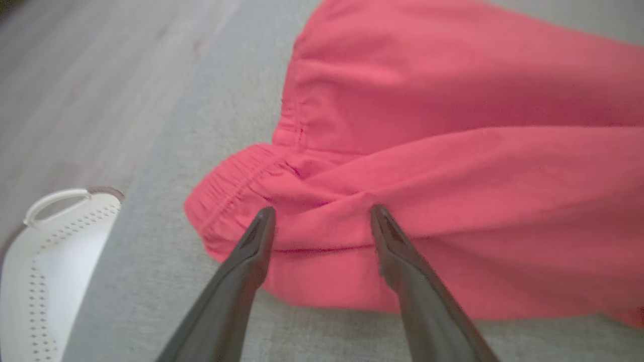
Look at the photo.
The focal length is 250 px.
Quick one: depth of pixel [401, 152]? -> 0.100 meters
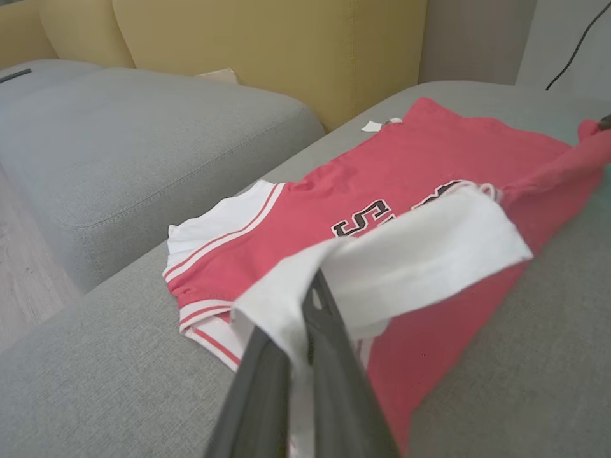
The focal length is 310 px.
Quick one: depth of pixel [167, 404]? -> 0.187 meters
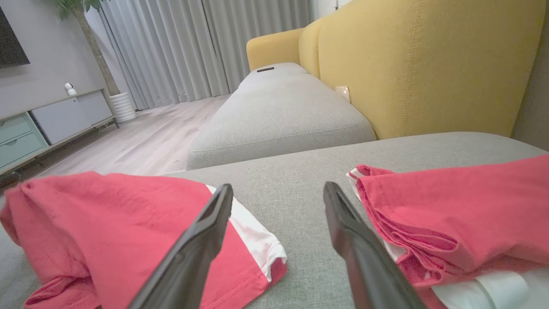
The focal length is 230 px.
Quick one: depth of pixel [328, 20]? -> 1.191 meters
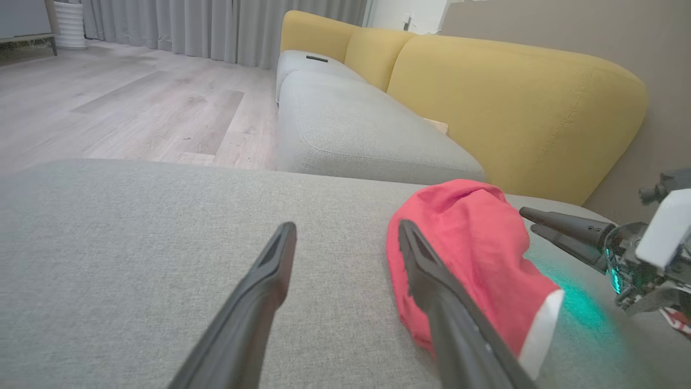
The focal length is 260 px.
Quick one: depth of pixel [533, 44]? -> 1.025 meters
